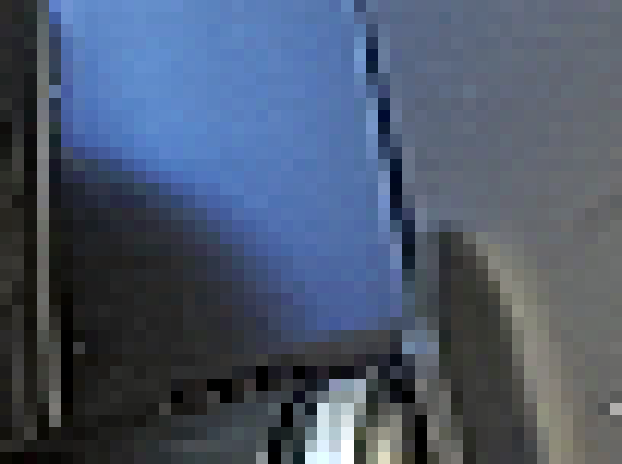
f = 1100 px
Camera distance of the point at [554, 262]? That's 42 centimetres.
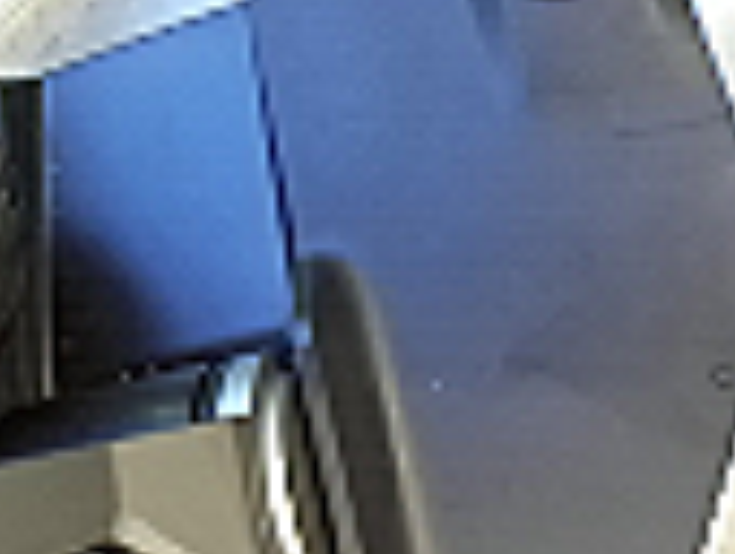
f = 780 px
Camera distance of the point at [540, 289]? That's 42 centimetres.
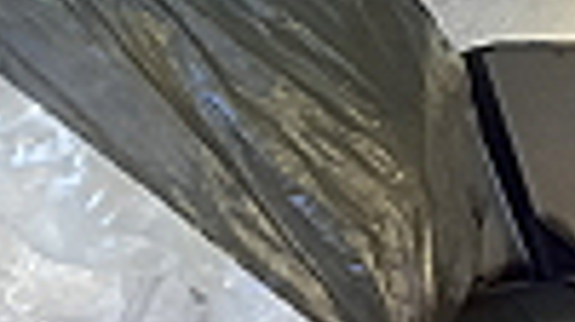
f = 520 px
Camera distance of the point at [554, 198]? That's 51 centimetres.
